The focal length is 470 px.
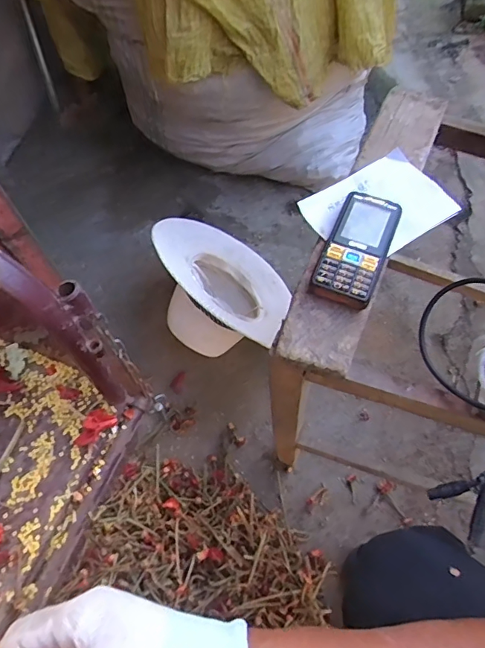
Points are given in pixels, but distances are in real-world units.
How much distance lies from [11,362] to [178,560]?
1.211 ft

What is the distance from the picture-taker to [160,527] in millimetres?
695

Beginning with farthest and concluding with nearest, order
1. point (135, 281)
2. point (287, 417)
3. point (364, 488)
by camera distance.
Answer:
point (135, 281) > point (364, 488) > point (287, 417)

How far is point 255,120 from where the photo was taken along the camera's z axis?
987 millimetres

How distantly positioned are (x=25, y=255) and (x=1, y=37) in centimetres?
86.4

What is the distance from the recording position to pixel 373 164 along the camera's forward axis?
0.51 meters

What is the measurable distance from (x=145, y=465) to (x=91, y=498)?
38.1cm

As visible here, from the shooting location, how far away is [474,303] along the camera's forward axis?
0.87m

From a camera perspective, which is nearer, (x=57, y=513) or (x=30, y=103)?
(x=57, y=513)

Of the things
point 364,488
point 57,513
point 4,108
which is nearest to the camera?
point 57,513

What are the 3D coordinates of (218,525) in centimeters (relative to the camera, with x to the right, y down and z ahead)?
(-3.6, 30.2, 70.5)

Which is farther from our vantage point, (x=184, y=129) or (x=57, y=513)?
(x=184, y=129)

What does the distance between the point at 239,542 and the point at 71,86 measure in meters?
1.15

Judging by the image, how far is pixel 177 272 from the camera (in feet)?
2.34

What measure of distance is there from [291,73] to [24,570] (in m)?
0.78

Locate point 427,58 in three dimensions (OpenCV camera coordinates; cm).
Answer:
(47.2, -67.8, 120.0)

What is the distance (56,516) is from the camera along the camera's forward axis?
1.333ft

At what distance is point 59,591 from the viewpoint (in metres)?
0.62

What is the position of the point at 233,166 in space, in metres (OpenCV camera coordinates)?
(-0.020, -0.361, 1.077)

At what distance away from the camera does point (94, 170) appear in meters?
1.18

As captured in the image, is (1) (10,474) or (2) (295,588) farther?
(2) (295,588)

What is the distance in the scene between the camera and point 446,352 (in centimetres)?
85.7

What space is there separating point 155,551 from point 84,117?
1077 millimetres
